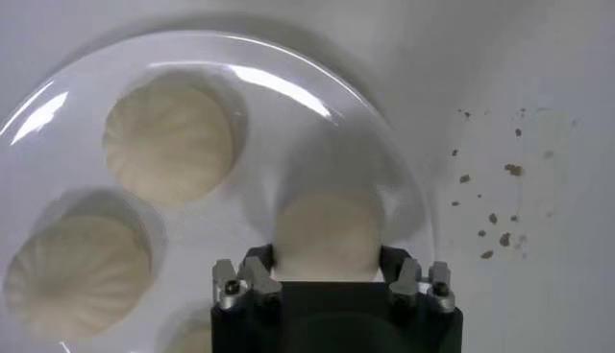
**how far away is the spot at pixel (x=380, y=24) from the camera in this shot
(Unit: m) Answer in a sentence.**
The spot at pixel (x=380, y=24) lies at roughly 0.232 m from the camera.

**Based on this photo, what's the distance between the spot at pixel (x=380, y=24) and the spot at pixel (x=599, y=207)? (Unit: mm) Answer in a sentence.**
The vector from the spot at pixel (x=380, y=24) to the spot at pixel (x=599, y=207) has a length of 227 mm.

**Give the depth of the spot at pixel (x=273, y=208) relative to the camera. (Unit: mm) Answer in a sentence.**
Measured from the camera, the spot at pixel (x=273, y=208) is 231 mm away.

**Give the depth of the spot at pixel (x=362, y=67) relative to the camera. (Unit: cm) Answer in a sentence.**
The camera sees the spot at pixel (x=362, y=67) at a depth of 23.4 cm.

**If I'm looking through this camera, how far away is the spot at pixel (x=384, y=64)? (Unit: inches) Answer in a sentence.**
The distance between the lens and the spot at pixel (x=384, y=64) is 9.2 in.

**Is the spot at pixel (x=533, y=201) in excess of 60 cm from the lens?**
No.

